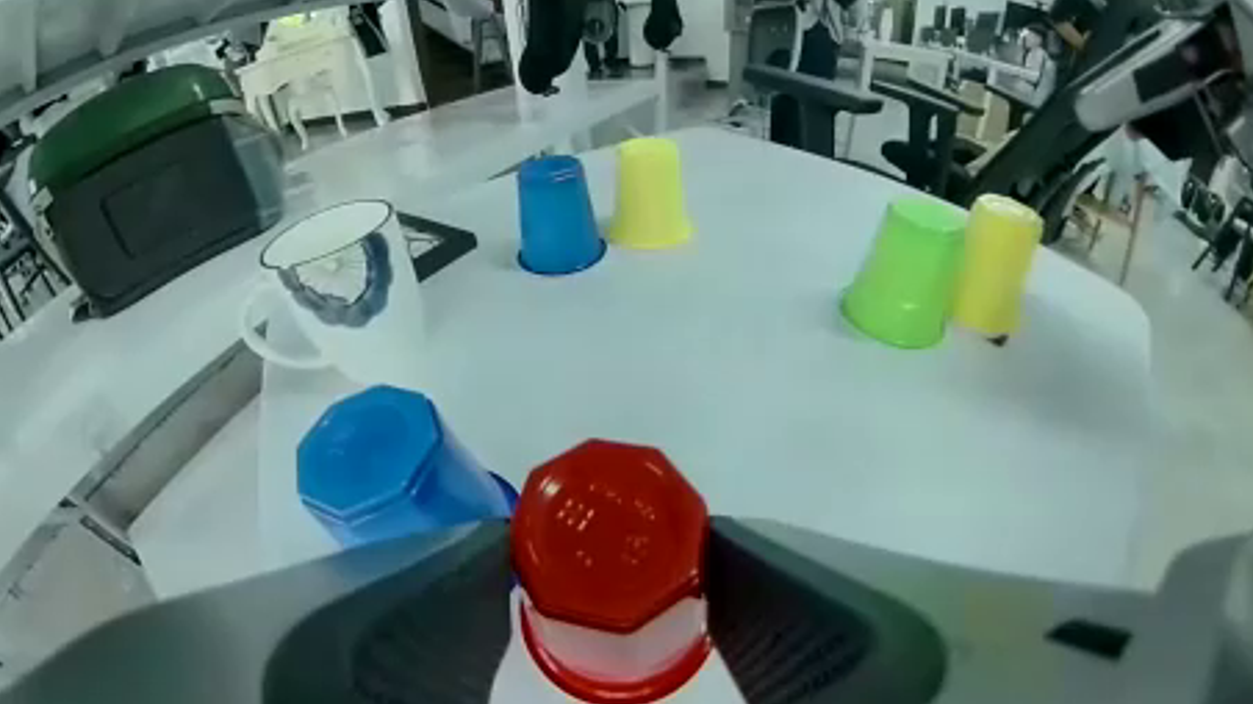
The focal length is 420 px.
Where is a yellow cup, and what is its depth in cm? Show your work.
Position in the image: (650, 220)
Edges: (650, 137), (650, 248)
Apparent span = 248 - 137 = 111 px
Real span ≈ 8.9 cm
Distance from the camera = focal length × real span / apparent span = 420 × 8.9 / 111 = 33.7 cm
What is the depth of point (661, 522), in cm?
8.6
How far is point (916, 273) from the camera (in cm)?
20.7
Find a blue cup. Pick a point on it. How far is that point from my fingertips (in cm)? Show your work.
Where the fingertips would meet: at (635, 508), depth ≈ 11.0 cm
Blue cup: at (558, 228), depth ≈ 30.4 cm
Forward = object depth - fingertip depth = 30.4 - 11.0 = 19.4 cm
Right of the fingertips ≈ -4.4 cm
Down from the fingertips ≈ -11.8 cm
Total distance = √(forward² + right² + down²) = √(19.4² + (-4.4)² + (-11.8)²) = 23.1 cm
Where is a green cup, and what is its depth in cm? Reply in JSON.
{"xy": [902, 295], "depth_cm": 21.6}
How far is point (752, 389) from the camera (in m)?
0.217
